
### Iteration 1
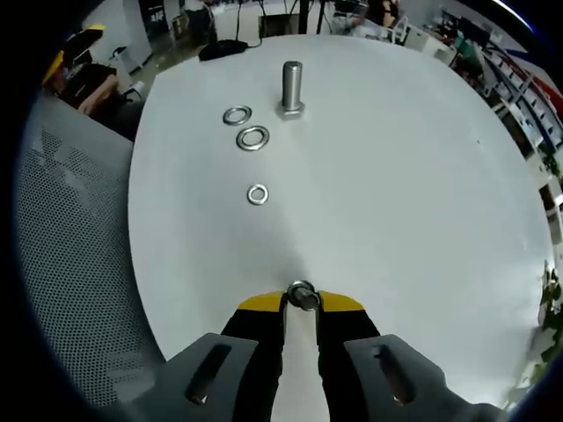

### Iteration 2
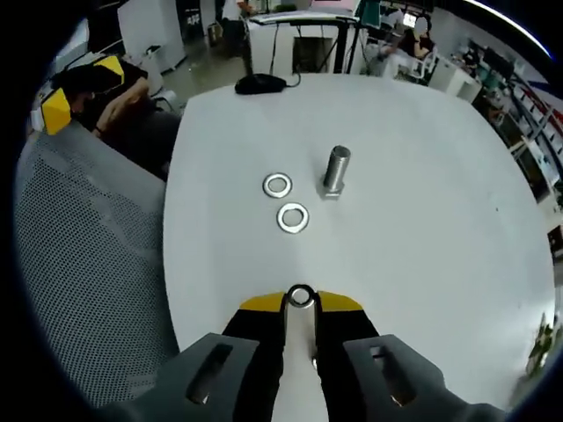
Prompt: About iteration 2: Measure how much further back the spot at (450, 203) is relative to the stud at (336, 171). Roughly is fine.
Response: 0.04 m.

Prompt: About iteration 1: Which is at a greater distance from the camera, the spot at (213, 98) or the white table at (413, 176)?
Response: The spot at (213, 98).

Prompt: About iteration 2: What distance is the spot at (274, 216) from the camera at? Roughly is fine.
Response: 0.21 m.

